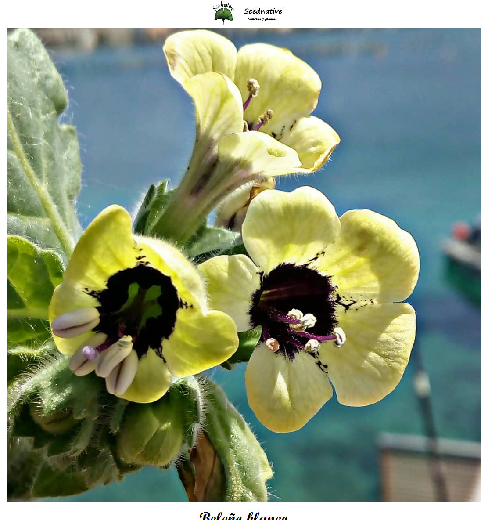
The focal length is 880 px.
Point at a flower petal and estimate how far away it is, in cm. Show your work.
Pixel: (212, 118)
Edge pixels: (202, 176), (219, 74)
Apparent size = √((219 - 202)² + (176 - 74)²) = 103 px
True size ≈ 1.4 cm
Distance = focal length × true size / apparent size = 880 × 1.4 / 103 = 12.0 cm
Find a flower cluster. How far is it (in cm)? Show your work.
Pixel: (264, 286)
Edge pixels: (245, 46), (267, 427)
Apparent size = √((267 - 245)² + (427 - 46)²) = 382 px
True size ≈ 5.0 cm
Distance = focal length × true size / apparent size = 880 × 5.0 / 382 = 11.5 cm
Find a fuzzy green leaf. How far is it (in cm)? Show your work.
Pixel: (39, 149)
Edge pixels: (24, 29), (50, 247)
Apparent size = √((50 - 24)² + (247 - 29)²) = 220 px
True size ≈ 3.5 cm
Distance = focal length × true size / apparent size = 880 × 3.5 / 220 = 14.0 cm
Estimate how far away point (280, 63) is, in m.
0.133
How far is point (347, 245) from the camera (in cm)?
11.6
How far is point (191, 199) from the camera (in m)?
0.124
